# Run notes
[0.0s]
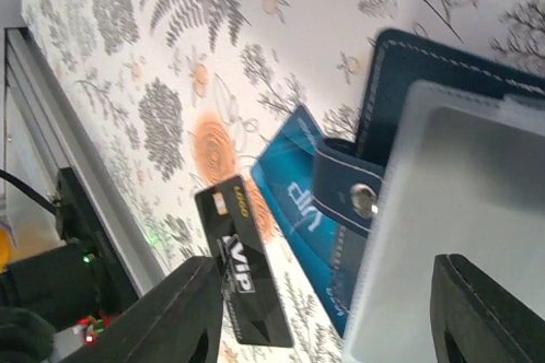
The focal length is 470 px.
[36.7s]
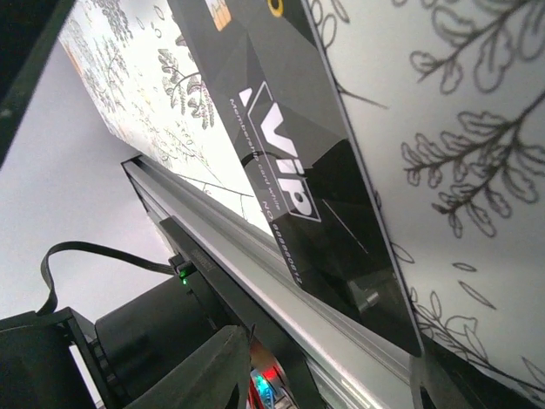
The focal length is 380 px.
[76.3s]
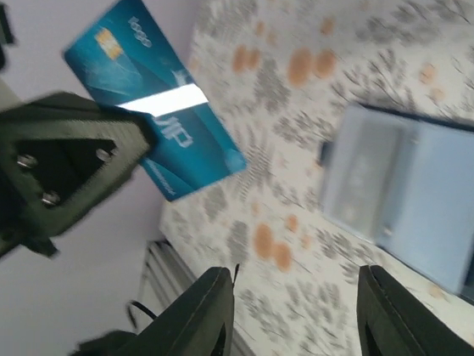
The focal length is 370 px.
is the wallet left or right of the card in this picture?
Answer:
right
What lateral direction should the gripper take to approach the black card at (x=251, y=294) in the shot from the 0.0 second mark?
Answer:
left
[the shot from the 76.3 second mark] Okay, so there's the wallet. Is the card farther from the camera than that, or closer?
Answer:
closer
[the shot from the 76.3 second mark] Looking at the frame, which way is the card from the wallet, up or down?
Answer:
up
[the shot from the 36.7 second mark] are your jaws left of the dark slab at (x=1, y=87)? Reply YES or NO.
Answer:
NO
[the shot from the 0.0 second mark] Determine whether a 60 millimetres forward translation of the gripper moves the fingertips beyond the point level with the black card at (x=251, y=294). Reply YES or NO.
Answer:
NO
